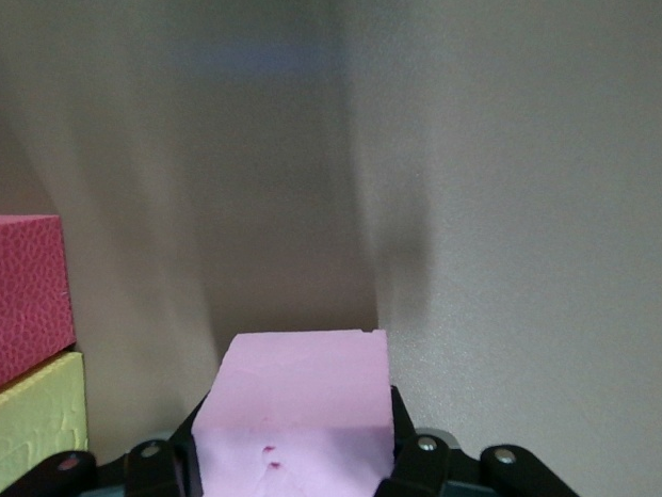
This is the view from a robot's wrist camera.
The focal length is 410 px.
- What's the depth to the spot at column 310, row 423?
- About 11.4 centimetres.
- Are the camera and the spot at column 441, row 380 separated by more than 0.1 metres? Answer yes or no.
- Yes.
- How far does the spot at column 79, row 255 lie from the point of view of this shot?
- About 18.7 centimetres.
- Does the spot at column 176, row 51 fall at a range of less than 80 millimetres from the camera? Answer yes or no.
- No.
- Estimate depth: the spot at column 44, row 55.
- About 17.3 centimetres.
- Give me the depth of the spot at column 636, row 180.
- About 16.7 centimetres.
